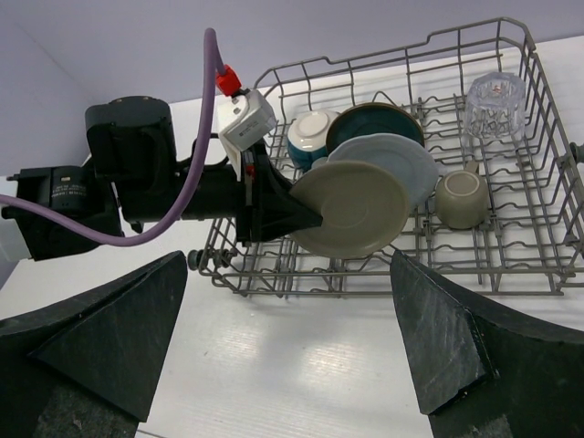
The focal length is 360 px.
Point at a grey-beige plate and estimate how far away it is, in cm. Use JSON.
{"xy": [361, 203], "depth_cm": 41.5}
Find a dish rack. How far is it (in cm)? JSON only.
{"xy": [526, 248], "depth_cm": 43.2}
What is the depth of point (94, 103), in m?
1.011
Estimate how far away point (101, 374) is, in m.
0.088
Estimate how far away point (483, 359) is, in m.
0.074
